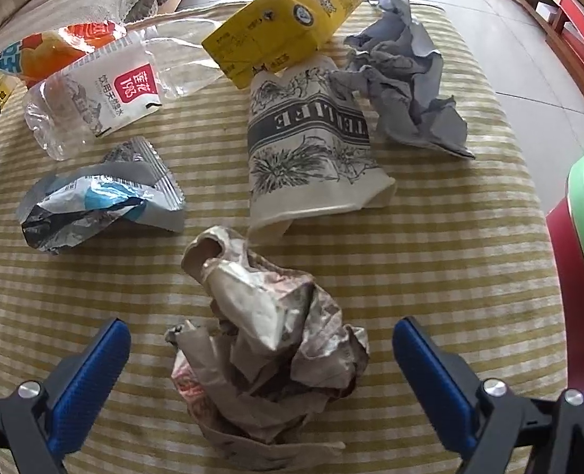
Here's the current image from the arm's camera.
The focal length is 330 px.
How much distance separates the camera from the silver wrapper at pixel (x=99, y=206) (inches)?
The silver wrapper at pixel (x=99, y=206) sits about 5.1 inches away.

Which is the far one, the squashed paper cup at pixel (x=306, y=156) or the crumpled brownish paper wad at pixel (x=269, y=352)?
That's the squashed paper cup.

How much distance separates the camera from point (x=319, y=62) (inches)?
About 5.5 inches.

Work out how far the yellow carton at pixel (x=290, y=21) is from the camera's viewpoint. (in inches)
Somewhere near 4.8 inches.

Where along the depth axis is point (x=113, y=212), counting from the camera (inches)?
About 5.3 inches from the camera.

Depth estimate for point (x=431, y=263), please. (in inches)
5.8 inches from the camera.

